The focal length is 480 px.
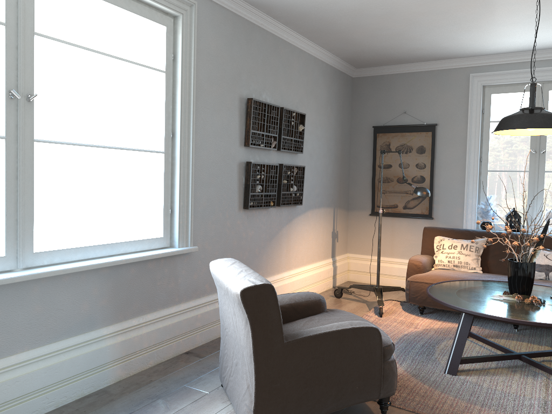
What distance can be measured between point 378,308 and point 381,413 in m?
2.15

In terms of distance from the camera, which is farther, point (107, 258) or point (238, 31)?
point (238, 31)

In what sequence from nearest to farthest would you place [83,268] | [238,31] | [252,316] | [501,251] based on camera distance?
[252,316]
[83,268]
[238,31]
[501,251]

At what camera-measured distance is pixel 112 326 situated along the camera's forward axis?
117 inches

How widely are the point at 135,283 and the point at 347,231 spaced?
3682 mm

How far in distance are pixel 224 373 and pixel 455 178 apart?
3.91m

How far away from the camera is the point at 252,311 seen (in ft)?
7.36

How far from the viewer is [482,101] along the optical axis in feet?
17.9

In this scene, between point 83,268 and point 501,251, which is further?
point 501,251

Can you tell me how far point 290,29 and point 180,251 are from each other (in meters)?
2.47

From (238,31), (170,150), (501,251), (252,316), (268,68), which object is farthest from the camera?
(501,251)

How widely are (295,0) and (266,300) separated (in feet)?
8.70

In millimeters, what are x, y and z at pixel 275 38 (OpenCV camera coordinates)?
(-3, -1564, 4506)

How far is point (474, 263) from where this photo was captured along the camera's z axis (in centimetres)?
471

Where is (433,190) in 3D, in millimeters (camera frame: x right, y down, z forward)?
(1873, -165, 5698)

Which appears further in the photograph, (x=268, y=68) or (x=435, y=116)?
(x=435, y=116)

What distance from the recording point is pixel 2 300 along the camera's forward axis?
2379mm

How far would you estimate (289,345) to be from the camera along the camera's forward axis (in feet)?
7.57

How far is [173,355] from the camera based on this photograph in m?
3.42

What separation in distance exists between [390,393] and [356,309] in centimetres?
235

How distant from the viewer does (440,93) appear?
5.66 m

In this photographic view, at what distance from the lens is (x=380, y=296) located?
15.7 feet

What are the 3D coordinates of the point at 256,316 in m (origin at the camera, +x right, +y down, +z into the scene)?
(-0.09, 0.53, 2.25)
